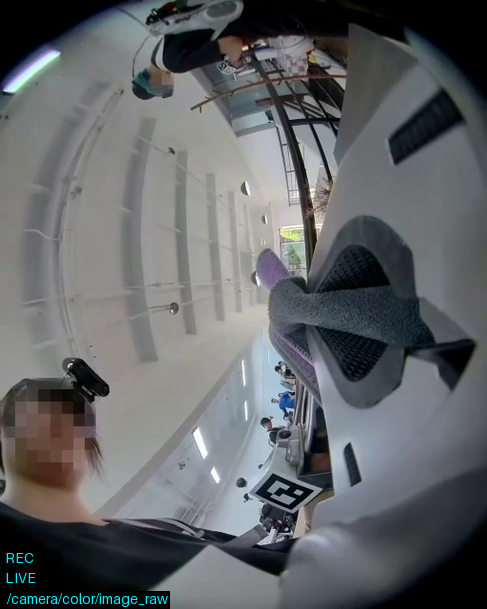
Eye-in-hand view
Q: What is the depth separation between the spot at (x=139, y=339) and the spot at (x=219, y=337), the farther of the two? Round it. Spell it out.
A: one hundred sixty-six centimetres
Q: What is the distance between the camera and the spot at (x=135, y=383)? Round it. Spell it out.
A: one hundred ninety-three centimetres
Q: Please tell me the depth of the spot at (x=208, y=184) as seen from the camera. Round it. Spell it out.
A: four hundred thirty-one centimetres
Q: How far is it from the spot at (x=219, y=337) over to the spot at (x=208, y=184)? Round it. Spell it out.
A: five hundred forty-six centimetres
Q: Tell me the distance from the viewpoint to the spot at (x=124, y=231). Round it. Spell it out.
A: two hundred centimetres
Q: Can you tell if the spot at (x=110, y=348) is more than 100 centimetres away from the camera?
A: yes
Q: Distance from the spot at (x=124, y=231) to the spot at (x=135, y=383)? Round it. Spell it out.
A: two hundred sixty-five centimetres
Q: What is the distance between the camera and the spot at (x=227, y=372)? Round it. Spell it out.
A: two hundred fifty-six centimetres
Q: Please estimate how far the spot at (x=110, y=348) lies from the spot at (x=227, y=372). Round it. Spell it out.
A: two hundred eight centimetres
